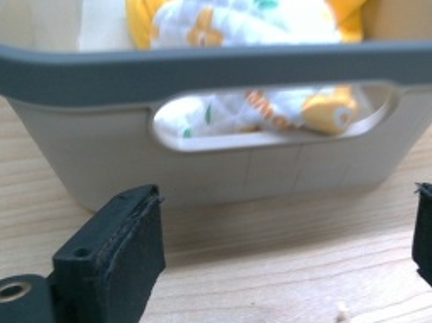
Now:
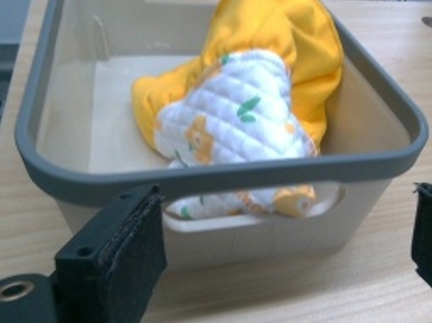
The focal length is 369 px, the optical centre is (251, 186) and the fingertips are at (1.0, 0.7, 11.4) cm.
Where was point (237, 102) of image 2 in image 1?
out of view
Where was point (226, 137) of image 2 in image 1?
[239, 31]
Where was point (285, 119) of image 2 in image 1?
[318, 4]
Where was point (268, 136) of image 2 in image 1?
[295, 23]
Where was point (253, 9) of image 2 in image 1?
out of view
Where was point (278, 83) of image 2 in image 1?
out of view
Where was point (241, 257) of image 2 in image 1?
[257, 193]
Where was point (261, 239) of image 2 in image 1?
[284, 167]
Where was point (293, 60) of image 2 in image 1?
out of view
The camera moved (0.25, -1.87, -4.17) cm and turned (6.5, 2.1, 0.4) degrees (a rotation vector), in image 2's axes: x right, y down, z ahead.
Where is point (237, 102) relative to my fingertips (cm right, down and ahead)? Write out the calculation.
Match in image 1: out of view, so can't triangulate
Depth ≈ 19.1 cm
Right of the camera = (x - centre x) · depth / focal length = (237 - 251) · 19.1 / 369 = -0.7 cm
Down from the camera = (y - centre y) · depth / focal length = (102 - 186) · 19.1 / 369 = -4.3 cm
Offset = (right, down, depth) - fingertips = (-0.7, -4.3, 19.1) - (1.0, 0.7, 11.4) = (-1.7, -5.0, 7.7) cm
Between the fingers? no
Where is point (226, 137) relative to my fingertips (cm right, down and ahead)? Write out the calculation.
Match in image 1: (239, 31)
Lens distortion: small
Corrected for the turn = (239, 31) rotated by (-6.5, -2.1, -0.4) degrees = (225, 78)
Disparity in y = 78 - 137 = -59 px
Pixels from centre = 78 - 186 = -108 px
Depth = (focal length · move down - pixels from centre · move ahead) / disparity = (369 · (-1.87) - (-108) · (-4.17)) / (-59) = (-690.03 - 450.36) / (-59) = -1140.39 / (-59) = 19.3 cm
Right of the camera = (x - centre x) · depth / focal length = (226 - 251) · 19.3 / 369 = -1.3 cm
Down from the camera = (y - centre y) · depth / focal length = (137 - 186) · 19.3 / 369 = -2.6 cm
Offset = (right, down, depth) - fingertips = (-1.3, -2.6, 19.3) - (1.0, 0.7, 11.4) = (-2.3, -3.3, 7.9) cm
Between the fingers? no
